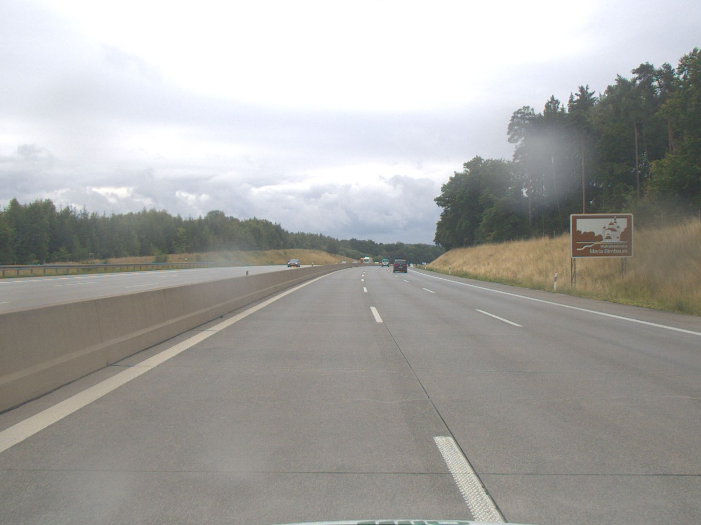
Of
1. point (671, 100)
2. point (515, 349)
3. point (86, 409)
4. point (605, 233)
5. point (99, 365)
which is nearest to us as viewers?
point (86, 409)

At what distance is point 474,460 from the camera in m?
5.45

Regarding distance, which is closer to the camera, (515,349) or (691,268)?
(515,349)

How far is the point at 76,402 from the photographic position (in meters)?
7.50

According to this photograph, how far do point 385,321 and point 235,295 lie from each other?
5.54 m

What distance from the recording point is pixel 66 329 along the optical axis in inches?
348

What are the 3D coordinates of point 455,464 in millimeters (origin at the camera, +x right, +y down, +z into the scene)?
(798, 1465, 5362)

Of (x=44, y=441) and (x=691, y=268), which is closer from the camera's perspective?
(x=44, y=441)

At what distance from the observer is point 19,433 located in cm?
617

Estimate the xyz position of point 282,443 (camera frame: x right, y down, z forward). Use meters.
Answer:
(-0.56, 1.43, 5.88)

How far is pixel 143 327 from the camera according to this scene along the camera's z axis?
39.4ft

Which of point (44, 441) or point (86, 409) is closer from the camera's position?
point (44, 441)

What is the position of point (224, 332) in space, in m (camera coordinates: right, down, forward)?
(-2.59, 1.37, 14.63)

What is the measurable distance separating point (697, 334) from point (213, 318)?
1145 cm

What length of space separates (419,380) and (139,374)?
3639 millimetres

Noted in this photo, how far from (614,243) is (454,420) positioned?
3626cm

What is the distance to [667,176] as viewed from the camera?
192 feet

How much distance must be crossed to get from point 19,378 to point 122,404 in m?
1.06

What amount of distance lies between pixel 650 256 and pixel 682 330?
79.0ft

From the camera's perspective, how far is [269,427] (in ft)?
21.3

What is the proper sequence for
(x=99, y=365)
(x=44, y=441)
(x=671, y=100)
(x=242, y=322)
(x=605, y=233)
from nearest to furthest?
(x=44, y=441) < (x=99, y=365) < (x=242, y=322) < (x=605, y=233) < (x=671, y=100)

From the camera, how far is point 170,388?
8.40m

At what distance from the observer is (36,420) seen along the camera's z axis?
21.9 feet
